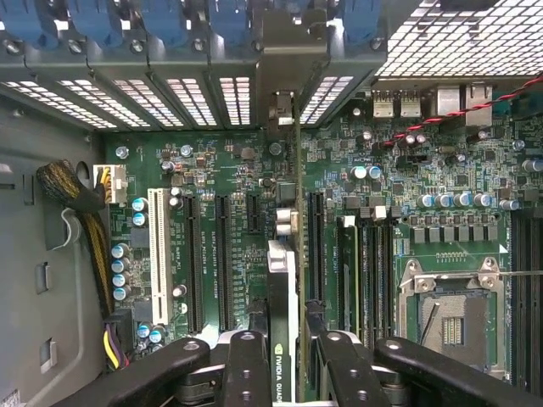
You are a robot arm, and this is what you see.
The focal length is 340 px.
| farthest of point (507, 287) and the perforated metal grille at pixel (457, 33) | point (507, 287) |
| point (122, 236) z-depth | 8.6 in |
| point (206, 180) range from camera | 8.7 in |
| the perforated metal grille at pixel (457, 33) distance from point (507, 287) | 7.3 in |
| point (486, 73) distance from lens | 7.4 in |
